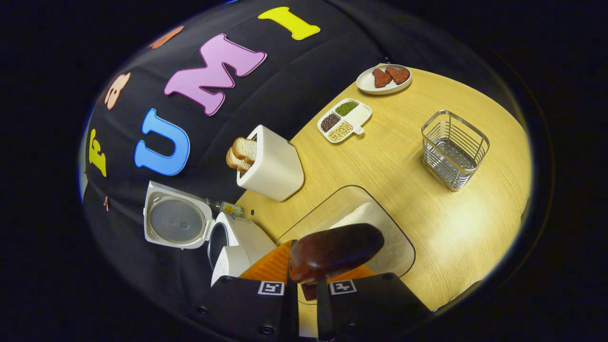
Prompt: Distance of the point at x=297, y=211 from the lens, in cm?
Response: around 41.5cm

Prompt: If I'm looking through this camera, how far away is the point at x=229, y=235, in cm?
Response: around 29.3cm

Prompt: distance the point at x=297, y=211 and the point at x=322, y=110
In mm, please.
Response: around 430mm

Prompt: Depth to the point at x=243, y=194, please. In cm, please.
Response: around 70.8cm

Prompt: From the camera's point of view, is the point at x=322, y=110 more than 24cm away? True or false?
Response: true

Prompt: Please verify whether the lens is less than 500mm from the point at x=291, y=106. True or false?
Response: false

